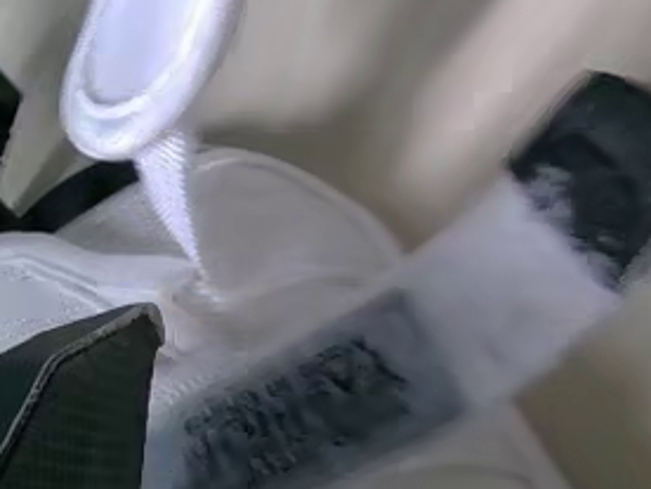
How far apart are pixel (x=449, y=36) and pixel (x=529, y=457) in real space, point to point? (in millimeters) 81
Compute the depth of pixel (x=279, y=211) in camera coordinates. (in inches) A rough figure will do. 6
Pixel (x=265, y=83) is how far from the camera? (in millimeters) 203
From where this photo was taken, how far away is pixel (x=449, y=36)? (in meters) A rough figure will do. 0.17
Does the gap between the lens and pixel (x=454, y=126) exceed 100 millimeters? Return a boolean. true
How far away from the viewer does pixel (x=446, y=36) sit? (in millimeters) 172
